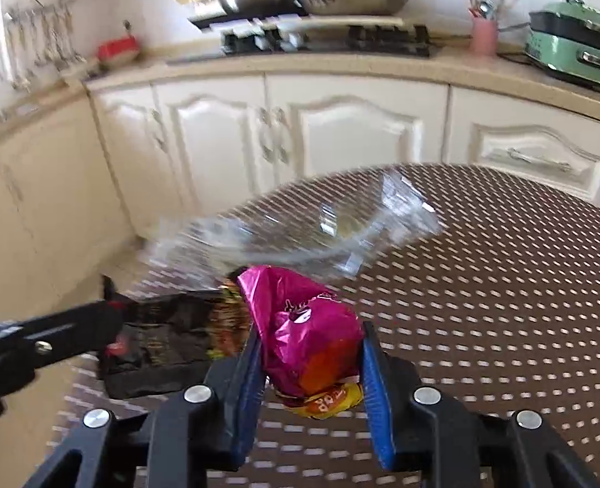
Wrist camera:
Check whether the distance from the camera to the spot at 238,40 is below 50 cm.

No.

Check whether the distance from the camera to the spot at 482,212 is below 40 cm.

Yes.

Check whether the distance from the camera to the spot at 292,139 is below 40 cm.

No.

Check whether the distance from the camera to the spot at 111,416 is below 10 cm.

Yes.

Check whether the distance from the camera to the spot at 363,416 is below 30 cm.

Yes.

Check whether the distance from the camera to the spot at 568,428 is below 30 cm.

Yes.

